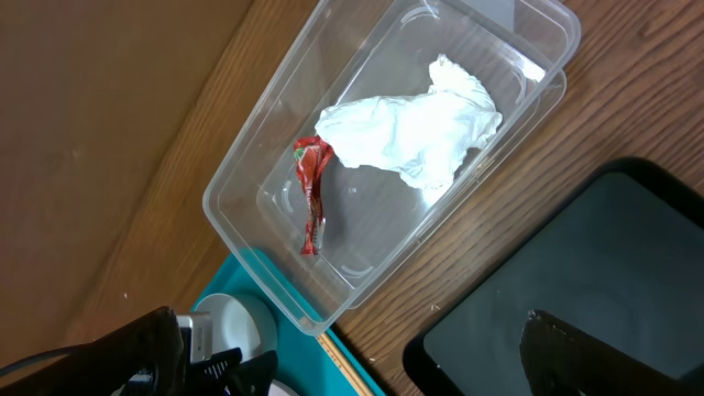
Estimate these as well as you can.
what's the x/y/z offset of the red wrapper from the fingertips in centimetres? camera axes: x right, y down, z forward [-3.8, -8.4, 30.2]
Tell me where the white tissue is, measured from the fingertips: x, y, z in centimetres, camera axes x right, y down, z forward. [5.7, -9.2, 24.1]
